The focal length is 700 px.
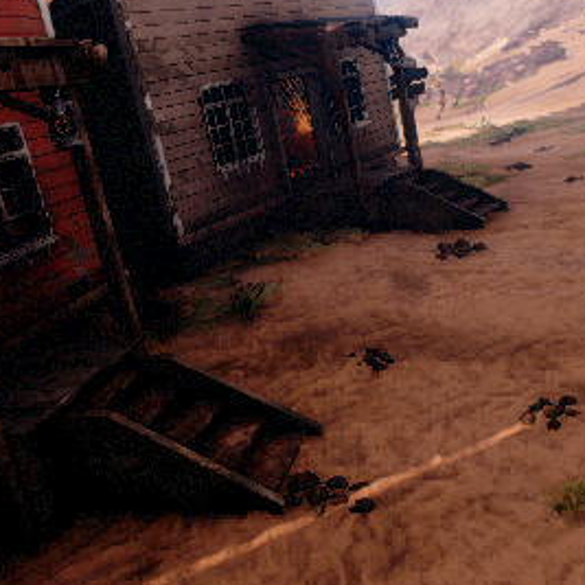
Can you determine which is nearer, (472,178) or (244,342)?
(244,342)

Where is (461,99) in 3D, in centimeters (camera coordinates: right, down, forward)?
(1013, -1192, 4506)

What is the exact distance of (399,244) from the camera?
1184cm

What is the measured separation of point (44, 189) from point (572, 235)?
742 centimetres

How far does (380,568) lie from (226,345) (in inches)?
165

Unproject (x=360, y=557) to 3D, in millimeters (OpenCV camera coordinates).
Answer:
(393, 1633, 4376)

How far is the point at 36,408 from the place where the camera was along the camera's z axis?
17.6ft

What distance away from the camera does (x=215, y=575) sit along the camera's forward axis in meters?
4.45

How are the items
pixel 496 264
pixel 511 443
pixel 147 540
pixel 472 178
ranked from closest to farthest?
pixel 147 540
pixel 511 443
pixel 496 264
pixel 472 178

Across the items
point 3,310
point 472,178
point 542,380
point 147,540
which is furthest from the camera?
point 472,178

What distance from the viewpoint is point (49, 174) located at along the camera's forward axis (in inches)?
347

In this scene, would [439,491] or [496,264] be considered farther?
[496,264]

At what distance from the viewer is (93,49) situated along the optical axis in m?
5.84

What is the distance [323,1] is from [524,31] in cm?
3740

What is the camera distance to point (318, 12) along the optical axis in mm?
15001

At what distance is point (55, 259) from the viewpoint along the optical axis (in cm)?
873

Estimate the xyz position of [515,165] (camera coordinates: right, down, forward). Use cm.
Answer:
(516, -300, 1735)

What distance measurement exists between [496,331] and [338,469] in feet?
9.64

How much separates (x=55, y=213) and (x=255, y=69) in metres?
5.96

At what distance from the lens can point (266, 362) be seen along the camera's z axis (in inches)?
298

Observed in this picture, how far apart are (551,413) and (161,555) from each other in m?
3.11

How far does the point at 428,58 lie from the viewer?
53824mm

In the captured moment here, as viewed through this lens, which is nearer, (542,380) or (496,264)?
(542,380)
